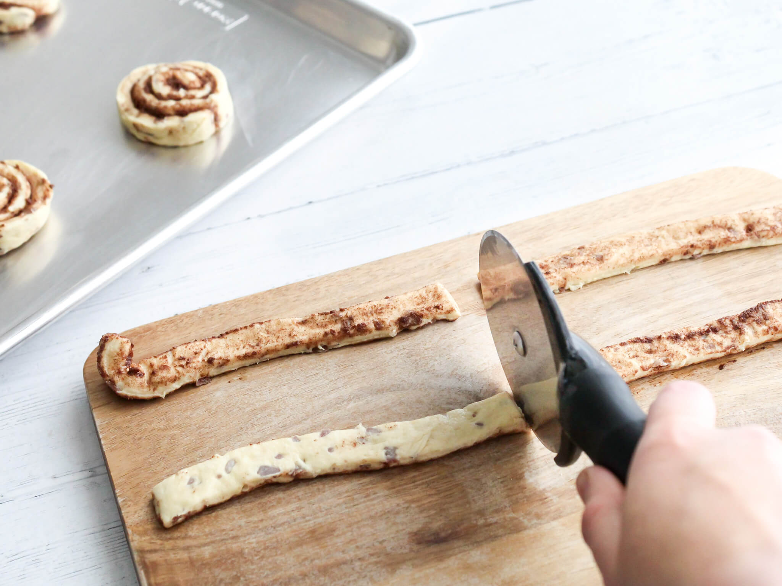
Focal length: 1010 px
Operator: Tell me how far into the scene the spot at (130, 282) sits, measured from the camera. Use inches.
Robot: 20.6 inches
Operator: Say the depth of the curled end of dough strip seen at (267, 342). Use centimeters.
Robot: 45.8 centimeters
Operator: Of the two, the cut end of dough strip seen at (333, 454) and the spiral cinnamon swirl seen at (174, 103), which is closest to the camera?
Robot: The cut end of dough strip
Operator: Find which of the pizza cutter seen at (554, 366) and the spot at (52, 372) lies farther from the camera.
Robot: The spot at (52, 372)
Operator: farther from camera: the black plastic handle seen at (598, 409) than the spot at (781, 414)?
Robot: No
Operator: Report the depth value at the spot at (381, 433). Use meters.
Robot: 0.433 meters
